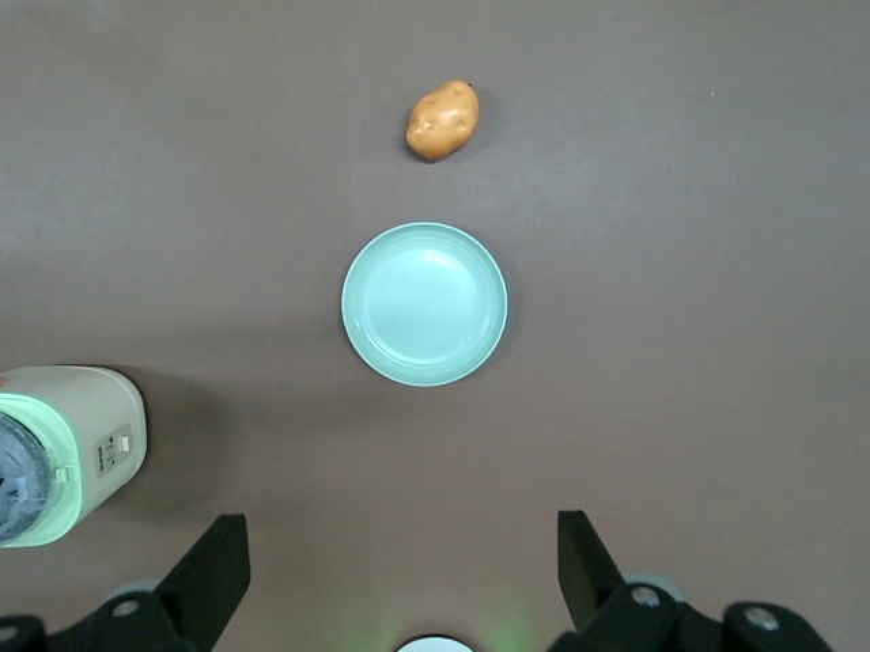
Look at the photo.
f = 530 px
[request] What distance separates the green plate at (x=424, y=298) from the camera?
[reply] Roughly 645 mm.
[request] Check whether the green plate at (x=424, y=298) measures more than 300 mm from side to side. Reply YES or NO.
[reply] NO.
